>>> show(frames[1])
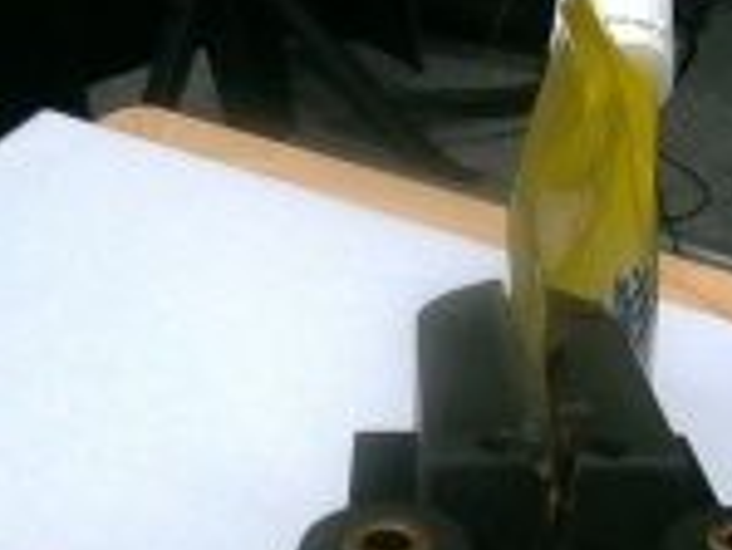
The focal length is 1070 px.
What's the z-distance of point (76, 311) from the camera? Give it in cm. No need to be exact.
~46 centimetres

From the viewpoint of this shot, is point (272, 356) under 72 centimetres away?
Yes

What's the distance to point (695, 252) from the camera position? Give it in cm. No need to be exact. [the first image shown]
~137 centimetres

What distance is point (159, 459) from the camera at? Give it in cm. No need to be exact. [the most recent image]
~39 centimetres

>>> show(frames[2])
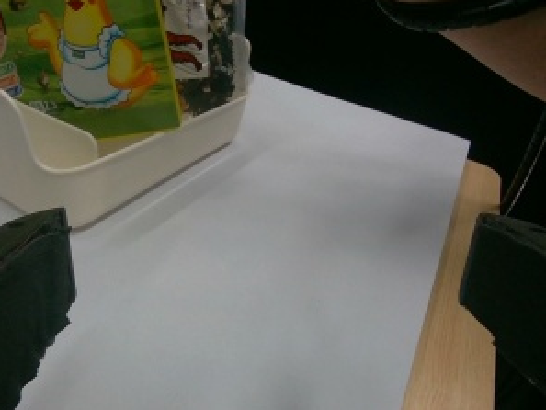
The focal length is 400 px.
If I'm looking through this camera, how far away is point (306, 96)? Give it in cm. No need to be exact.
~55 centimetres

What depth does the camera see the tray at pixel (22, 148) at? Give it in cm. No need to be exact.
~20 centimetres

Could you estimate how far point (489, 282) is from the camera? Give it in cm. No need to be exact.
~8 centimetres

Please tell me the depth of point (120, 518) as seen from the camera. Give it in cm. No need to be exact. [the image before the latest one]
~37 centimetres

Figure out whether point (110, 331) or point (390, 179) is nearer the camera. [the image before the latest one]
Point (110, 331)

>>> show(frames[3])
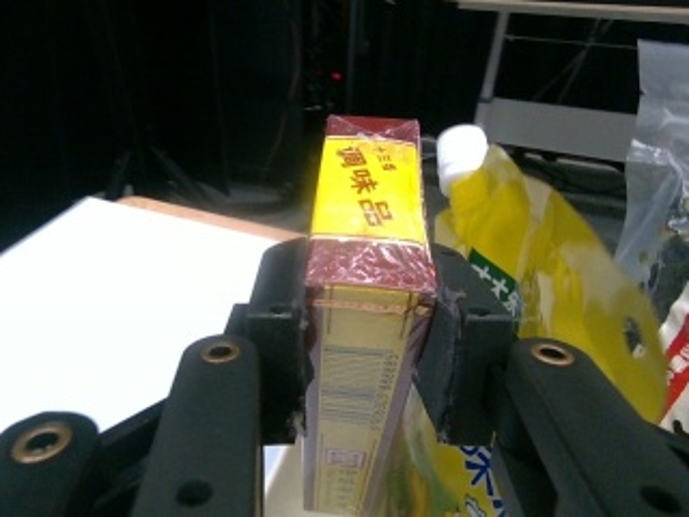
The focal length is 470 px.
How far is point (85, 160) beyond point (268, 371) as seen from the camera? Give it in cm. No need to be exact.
~124 centimetres

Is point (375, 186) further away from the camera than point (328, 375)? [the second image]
Yes

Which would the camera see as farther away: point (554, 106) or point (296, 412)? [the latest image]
Point (554, 106)

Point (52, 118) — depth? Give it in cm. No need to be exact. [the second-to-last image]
~23 centimetres

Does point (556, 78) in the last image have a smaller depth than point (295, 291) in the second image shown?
No

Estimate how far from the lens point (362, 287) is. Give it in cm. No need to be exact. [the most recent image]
~8 centimetres

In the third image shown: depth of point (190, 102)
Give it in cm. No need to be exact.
~141 centimetres

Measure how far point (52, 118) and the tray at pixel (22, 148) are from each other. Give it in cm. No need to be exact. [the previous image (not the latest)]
~4 centimetres

